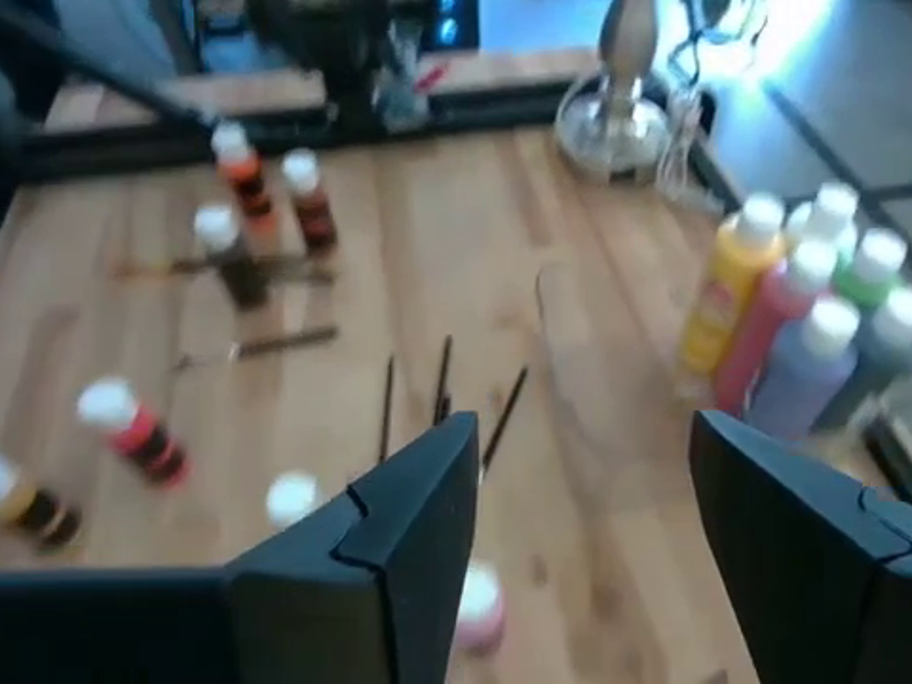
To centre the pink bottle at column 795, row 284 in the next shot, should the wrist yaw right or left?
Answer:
Right
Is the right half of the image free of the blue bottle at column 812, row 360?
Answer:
No
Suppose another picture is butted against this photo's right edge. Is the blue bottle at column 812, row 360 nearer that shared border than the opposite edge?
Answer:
Yes
